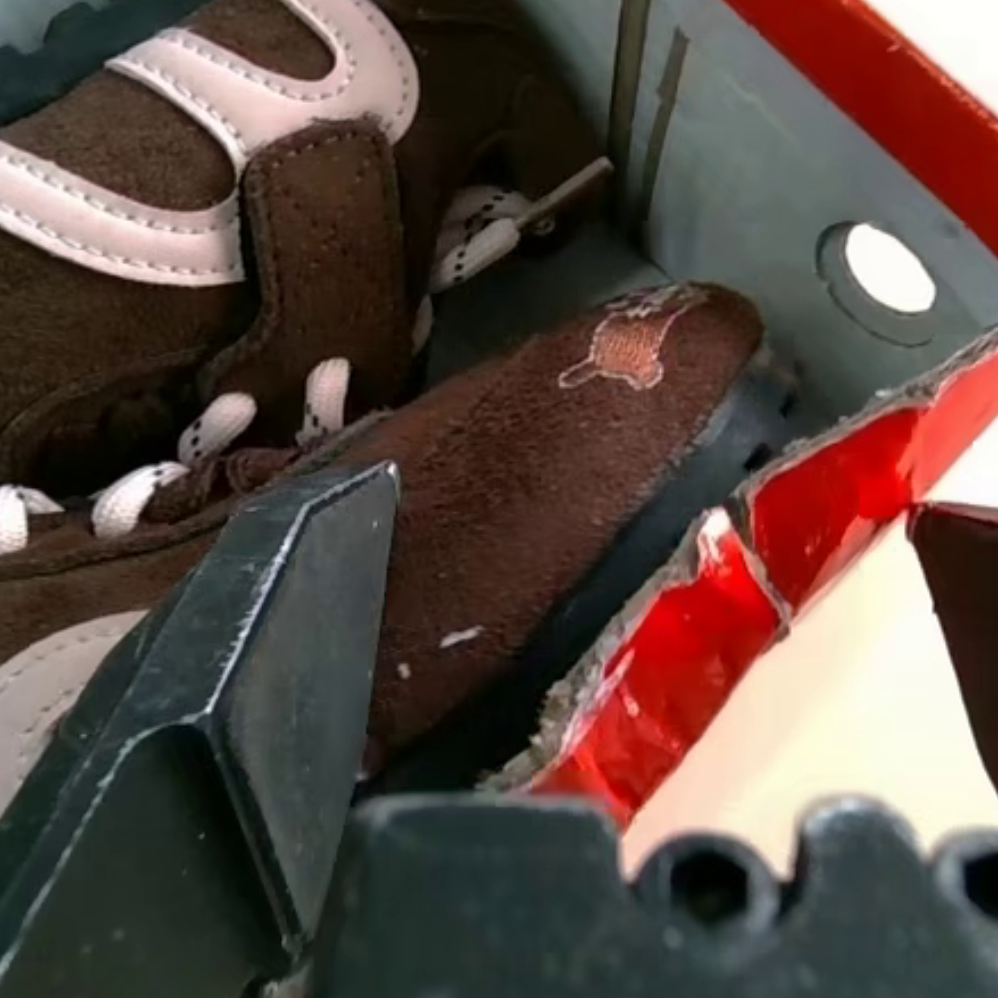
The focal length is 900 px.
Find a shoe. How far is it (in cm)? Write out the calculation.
Pixel: (244, 208)
Opposite edges: (101, 71), (279, 439)
Apparent size = sqrt((279 - 101)^2 + (439 - 71)^2) = 409 px
Real size: about 5.6 cm
Depth = focal length * real size / apparent size = 900 * 5.6 / 409 = 12.3 cm
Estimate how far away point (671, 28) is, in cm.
13.6
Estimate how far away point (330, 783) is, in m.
0.077
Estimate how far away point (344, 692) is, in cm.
8.5
